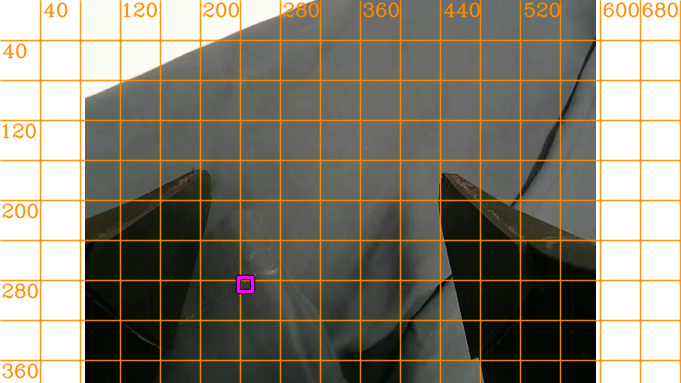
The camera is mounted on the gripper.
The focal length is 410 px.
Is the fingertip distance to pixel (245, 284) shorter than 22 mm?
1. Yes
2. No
2

